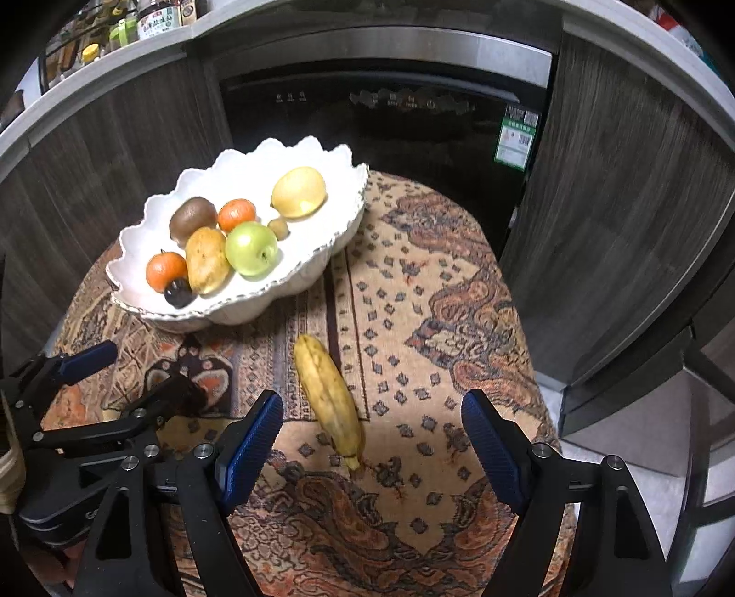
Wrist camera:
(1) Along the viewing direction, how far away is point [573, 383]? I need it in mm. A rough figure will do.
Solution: That's 570 millimetres.
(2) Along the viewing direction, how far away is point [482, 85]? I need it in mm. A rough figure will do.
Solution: That's 243 millimetres.
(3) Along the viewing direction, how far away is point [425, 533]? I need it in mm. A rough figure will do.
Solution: That's 133 millimetres.
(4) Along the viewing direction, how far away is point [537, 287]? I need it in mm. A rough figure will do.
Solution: That's 437 millimetres.
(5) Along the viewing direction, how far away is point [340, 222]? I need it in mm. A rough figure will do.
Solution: That's 258 millimetres.
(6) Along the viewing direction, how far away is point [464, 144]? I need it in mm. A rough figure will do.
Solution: That's 320 millimetres.
